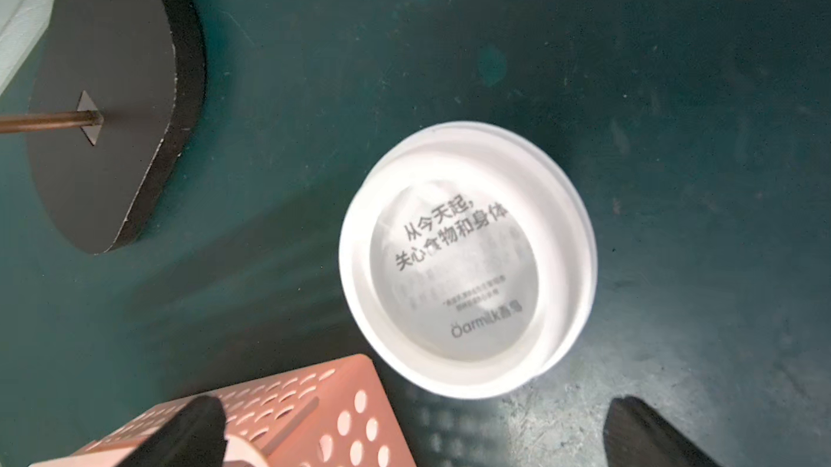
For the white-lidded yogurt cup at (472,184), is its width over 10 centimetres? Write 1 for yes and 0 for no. 0
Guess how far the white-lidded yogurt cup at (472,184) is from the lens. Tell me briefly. Approximately 9.5 centimetres.
